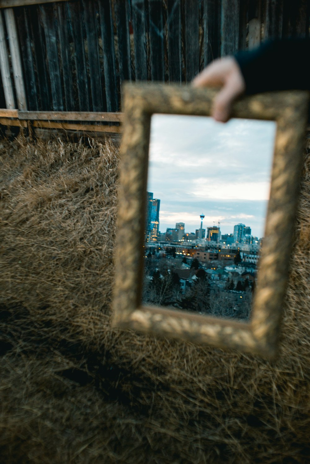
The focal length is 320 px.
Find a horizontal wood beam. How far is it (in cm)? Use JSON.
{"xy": [71, 116], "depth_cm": 355.1}
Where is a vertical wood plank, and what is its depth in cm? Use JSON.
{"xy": [66, 57], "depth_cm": 352.4}
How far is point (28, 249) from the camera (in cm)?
267.3
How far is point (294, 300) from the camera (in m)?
2.30
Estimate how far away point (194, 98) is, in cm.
134.2
